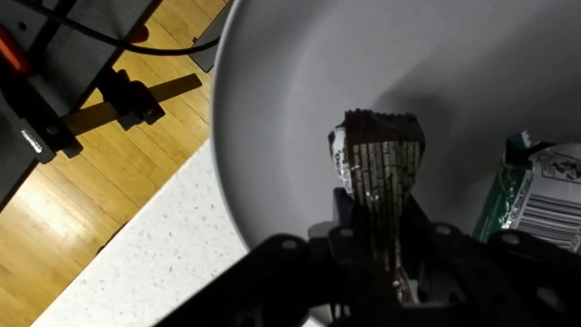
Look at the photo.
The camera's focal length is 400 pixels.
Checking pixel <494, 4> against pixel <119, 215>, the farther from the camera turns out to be pixel <119, 215>.
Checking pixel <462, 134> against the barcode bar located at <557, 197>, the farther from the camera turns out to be pixel <462, 134>.
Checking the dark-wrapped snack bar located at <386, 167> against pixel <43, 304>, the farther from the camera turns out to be pixel <43, 304>.
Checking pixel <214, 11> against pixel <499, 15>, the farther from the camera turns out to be pixel <214, 11>.
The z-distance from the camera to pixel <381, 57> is 18.2 cm.
